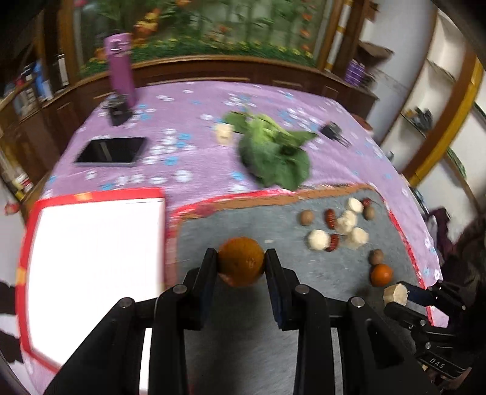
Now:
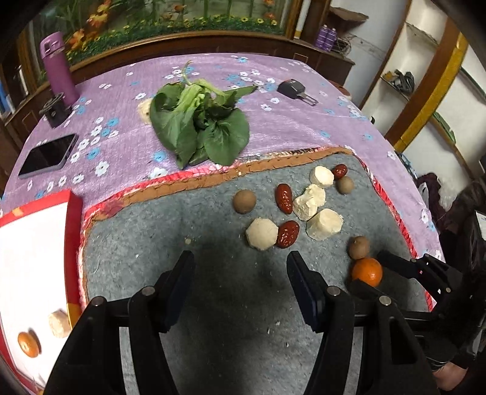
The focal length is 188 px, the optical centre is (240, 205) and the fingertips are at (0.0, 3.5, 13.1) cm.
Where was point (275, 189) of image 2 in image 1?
[324, 211]
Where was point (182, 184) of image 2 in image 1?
[262, 200]
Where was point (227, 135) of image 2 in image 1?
[294, 168]
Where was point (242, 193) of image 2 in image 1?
[306, 212]
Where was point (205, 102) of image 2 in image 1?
[279, 140]
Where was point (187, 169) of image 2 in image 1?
[263, 190]
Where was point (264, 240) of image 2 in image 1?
[319, 245]
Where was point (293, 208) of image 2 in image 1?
[335, 225]
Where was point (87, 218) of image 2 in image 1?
[175, 215]
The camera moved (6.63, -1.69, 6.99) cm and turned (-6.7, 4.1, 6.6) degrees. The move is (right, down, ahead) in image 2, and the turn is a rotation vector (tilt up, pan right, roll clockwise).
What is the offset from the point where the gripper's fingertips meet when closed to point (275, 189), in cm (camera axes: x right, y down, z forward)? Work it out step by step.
Same point in image 1: (324, 211)
Lens distortion: too large to triangulate
Depth by eye ≈ 19.7 cm
Right of the camera = (x - centre x) · depth / focal length = (275 - 240) · 19.7 / 188 = 3.7 cm
Down from the camera = (y - centre y) · depth / focal length = (189 - 205) · 19.7 / 188 = -1.7 cm
From the fingertips = (right, down, depth) - fingertips = (3.7, -1.7, 19.7) - (0.0, 3.5, 13.1) = (3.7, -5.2, 6.6) cm
Is that point where the fingertips would close? no
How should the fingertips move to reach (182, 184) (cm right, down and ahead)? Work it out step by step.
Same point in image 1: (262, 200)
Lens distortion: small
Without the rotation = (262, 200) rotated by (6.7, -4.1, -6.6) degrees = (247, 176)
Parallax in x = 247 - 182 = 65 px
Pixels from centre = 247 - 240 = 7 px
Depth = (focal length · move right - pixels from centre · move ahead) / parallax = (188 · 6.63 - 7 · 6.99) / 65 = (1246.44 - 48.93) / 65 = 1197.51 / 65 = 18.4 cm
Right of the camera ≈ -6.0 cm
Down from the camera ≈ -2.1 cm
From the fingertips = (right, down, depth) - fingertips = (-6.0, -2.1, 18.4) - (0.0, 3.5, 13.1) = (-6.0, -5.6, 5.3) cm
Is that point where the fingertips would close? no
